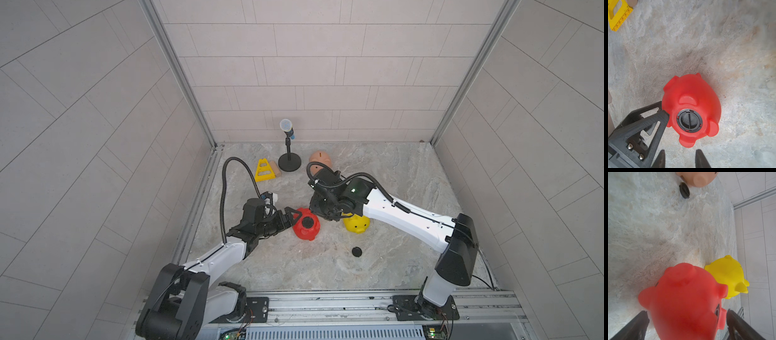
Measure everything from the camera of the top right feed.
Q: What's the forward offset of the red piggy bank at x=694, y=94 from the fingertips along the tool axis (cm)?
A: 8.2cm.
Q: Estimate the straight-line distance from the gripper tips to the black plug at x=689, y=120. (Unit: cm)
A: About 8.6cm.
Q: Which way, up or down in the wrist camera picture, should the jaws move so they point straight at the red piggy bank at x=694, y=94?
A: The gripper should go up.
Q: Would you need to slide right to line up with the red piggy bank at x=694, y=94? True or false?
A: true
